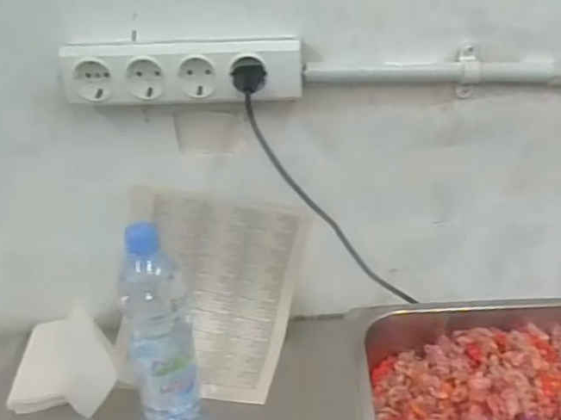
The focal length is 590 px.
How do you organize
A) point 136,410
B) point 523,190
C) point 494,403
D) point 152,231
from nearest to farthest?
point 494,403 < point 152,231 < point 136,410 < point 523,190

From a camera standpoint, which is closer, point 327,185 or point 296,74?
point 296,74

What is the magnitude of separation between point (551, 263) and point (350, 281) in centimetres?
27.8

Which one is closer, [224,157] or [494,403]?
[494,403]

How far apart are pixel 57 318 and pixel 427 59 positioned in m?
0.58

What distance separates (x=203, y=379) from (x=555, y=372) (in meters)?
0.41

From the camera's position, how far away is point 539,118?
681 millimetres

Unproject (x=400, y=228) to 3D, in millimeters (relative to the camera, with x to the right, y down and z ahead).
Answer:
(154, 24, 756)

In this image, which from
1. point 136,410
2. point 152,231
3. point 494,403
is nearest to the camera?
point 494,403

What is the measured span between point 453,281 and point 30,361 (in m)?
0.55

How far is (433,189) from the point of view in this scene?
73.1 centimetres

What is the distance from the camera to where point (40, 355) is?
74.7 cm

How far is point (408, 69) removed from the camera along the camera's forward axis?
0.64 meters

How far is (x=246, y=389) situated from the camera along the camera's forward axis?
27.92 inches

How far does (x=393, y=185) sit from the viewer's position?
2.372ft

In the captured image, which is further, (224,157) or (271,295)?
(271,295)

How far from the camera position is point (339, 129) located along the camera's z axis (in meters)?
0.68

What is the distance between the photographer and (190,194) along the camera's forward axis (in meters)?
0.72

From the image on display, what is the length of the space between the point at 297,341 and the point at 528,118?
415mm

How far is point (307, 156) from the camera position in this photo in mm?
691

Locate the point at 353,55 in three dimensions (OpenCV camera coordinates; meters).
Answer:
(0.079, -0.166, 0.635)

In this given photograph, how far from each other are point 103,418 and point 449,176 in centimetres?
50.0

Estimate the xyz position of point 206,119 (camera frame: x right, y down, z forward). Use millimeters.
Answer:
(-84, -103, 677)
